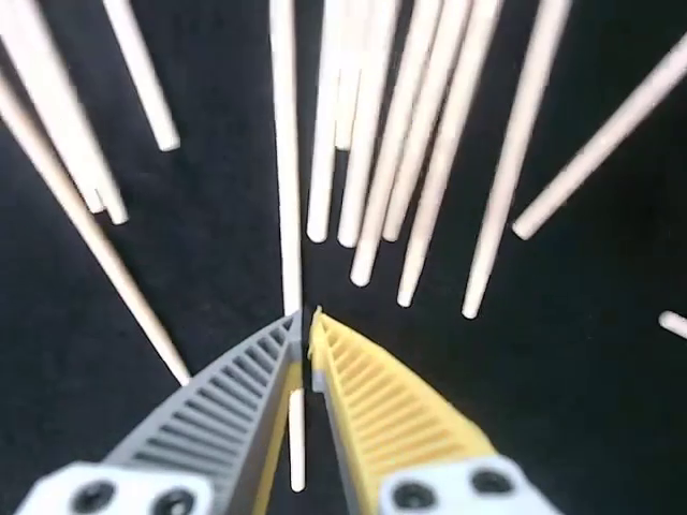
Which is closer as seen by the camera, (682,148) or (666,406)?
(682,148)

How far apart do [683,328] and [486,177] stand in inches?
3.61

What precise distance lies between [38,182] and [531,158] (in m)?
0.149

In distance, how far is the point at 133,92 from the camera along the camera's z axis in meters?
0.138

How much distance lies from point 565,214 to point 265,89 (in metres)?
0.099

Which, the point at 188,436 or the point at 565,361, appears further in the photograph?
the point at 565,361

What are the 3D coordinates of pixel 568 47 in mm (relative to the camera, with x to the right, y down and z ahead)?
(64, -55, 133)

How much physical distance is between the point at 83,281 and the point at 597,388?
18.8 cm

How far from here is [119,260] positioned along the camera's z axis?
160mm

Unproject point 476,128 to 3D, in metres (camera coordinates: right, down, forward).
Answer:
(0.042, -0.036, 0.142)

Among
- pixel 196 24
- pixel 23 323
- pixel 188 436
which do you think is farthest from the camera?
pixel 23 323

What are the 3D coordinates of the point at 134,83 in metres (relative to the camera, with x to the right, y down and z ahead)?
(-0.055, -0.047, 0.137)

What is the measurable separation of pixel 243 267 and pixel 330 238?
31mm

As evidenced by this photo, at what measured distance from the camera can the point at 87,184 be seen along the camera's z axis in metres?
0.149

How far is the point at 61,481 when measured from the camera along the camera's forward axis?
2.83 inches

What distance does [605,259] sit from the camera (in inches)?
6.32

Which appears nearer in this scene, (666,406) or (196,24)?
(196,24)

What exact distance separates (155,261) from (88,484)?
97mm

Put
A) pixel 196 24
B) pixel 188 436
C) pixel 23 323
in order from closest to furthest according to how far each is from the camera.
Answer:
pixel 188 436, pixel 196 24, pixel 23 323

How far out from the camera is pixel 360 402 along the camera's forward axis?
10.2cm

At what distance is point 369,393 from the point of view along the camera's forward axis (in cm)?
10.4

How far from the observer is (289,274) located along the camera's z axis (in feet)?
0.527

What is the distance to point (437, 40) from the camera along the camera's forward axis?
13.1cm
